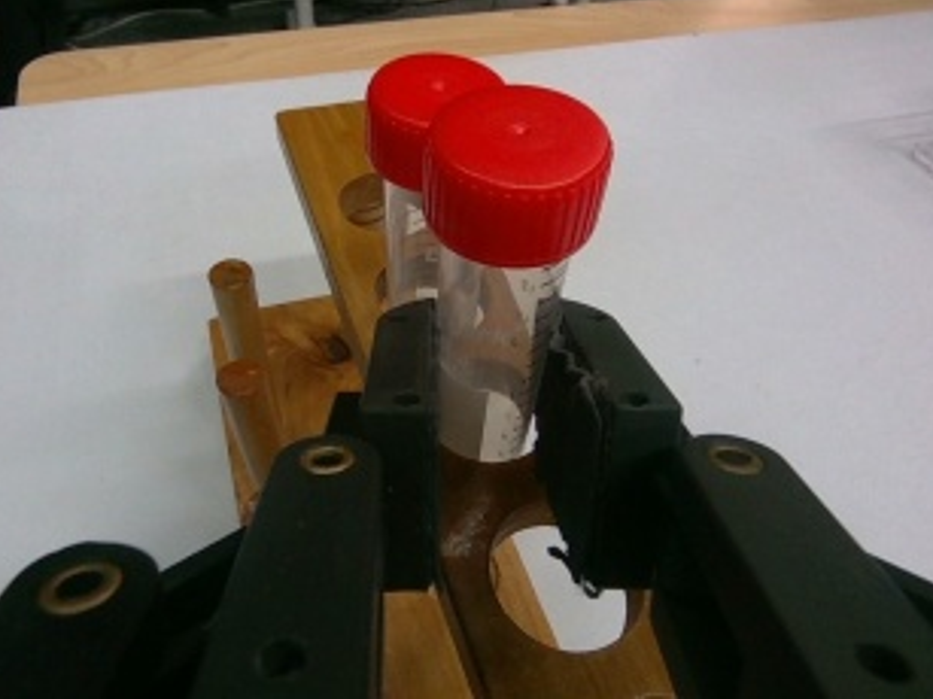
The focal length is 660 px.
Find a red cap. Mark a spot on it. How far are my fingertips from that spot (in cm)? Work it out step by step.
Where the fingertips would meet: at (484, 379), depth ≈ 11.4 cm
Red cap: at (521, 141), depth ≈ 6.7 cm
Ahead = object depth - fingertip depth = 6.7 - 11.4 = -4.7 cm
Right of the fingertips ≈ 0.0 cm
Down from the fingertips ≈ -2.7 cm
Total distance = sqrt(ahead^2 + right^2 + down^2) = sqrt((-4.7)^2 + 0.0^2 + (-2.7)^2) = 5.4 cm
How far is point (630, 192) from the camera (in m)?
0.302
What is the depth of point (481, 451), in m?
0.095
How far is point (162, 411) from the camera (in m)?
0.212
